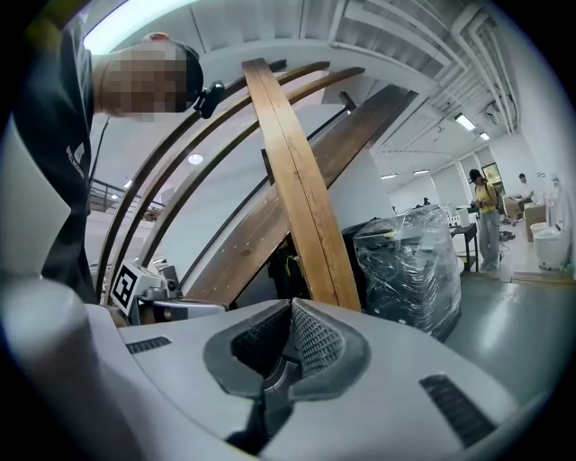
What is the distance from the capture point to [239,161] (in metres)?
1.97

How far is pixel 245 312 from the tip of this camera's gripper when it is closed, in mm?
35

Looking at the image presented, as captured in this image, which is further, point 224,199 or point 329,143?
point 224,199

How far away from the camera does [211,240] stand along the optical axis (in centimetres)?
178.3

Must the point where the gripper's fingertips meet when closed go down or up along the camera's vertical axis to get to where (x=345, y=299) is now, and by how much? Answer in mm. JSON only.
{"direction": "down", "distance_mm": 175}

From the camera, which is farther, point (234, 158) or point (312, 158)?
point (234, 158)

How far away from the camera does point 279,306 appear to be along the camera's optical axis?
10.0cm

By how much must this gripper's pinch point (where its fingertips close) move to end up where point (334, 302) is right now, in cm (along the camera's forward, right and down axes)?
(30.8, 14.8, 18.1)

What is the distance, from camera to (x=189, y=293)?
525 mm

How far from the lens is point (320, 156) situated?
615mm

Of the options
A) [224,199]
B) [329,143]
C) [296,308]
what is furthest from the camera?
[224,199]

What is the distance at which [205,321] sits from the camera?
0.206ft

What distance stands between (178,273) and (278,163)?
237.9 centimetres

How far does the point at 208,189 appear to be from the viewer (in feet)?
6.16

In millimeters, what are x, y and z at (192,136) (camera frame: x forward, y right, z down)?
(484, -479, -460)

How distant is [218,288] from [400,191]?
5.92m

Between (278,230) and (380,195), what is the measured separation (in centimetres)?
217.7

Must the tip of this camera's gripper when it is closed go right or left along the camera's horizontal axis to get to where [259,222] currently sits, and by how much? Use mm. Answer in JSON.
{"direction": "left", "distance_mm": 133}

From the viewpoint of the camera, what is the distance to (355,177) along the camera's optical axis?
2.01 metres

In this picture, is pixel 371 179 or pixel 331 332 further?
pixel 371 179

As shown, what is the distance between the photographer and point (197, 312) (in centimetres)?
14.1

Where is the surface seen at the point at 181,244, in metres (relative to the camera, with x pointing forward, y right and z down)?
(1.788, -1.742, 0.195)

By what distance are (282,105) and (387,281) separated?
115.1 centimetres

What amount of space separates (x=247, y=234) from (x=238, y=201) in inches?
59.79

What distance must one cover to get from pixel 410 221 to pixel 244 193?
1958 millimetres

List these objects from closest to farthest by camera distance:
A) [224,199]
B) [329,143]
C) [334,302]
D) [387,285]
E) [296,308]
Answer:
[296,308]
[334,302]
[329,143]
[387,285]
[224,199]

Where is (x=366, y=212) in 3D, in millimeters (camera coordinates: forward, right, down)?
(1943, 1160, -311)
